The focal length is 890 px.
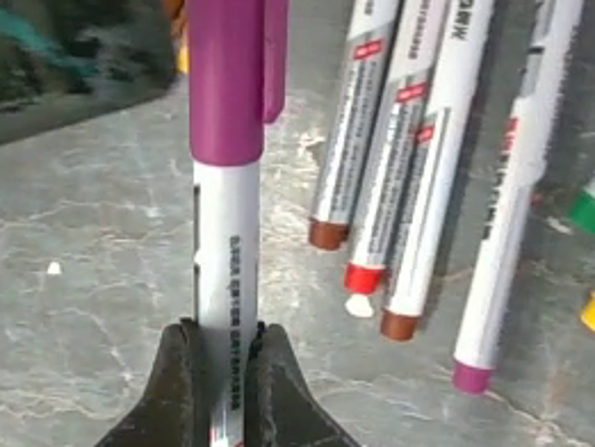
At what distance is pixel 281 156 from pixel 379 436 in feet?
0.264

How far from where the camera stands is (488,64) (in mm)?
216

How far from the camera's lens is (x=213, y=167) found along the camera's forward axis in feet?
0.417

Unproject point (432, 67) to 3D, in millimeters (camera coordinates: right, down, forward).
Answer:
(31, -37, 214)

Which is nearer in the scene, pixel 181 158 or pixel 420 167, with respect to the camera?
pixel 420 167

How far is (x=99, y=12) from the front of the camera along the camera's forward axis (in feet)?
0.296

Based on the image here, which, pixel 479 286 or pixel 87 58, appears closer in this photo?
pixel 87 58

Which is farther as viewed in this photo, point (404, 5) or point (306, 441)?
point (404, 5)

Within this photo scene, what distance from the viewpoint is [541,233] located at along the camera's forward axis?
0.218m

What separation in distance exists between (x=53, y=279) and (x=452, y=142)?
0.132 metres

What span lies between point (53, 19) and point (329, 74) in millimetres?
147

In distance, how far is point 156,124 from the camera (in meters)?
0.251

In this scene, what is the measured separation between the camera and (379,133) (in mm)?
221

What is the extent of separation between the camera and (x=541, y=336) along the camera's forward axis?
0.729 ft

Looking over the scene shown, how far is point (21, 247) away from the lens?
27.5 centimetres

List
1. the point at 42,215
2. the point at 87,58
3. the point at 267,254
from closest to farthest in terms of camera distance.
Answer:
the point at 87,58 → the point at 267,254 → the point at 42,215

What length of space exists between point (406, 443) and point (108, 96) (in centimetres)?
16.8

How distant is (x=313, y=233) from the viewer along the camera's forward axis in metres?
0.231

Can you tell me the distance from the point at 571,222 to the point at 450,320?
0.039 meters

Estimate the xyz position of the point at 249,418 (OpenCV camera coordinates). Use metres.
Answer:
(-0.006, 0.023, 0.105)

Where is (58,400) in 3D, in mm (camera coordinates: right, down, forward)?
(-77, 57, 280)

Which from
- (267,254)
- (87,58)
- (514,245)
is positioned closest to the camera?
(87,58)

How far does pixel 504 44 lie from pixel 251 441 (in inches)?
5.73
